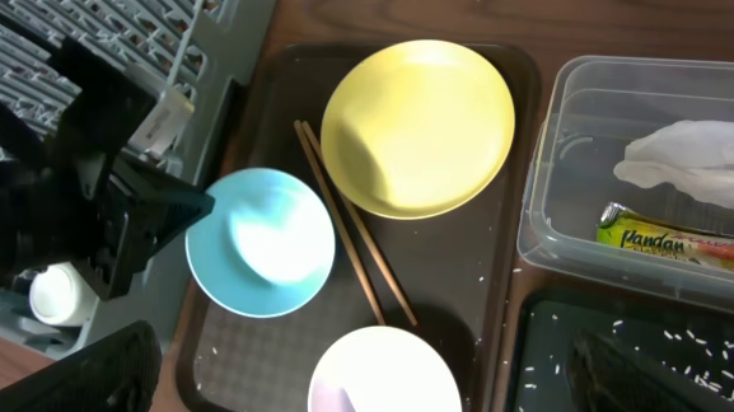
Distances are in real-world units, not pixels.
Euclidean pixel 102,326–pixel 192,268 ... 11.0 cm
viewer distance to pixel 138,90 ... 21.9 cm
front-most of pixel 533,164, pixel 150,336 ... pixel 150,336
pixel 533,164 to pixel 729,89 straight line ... 13.7 cm
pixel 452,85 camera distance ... 41.2 cm
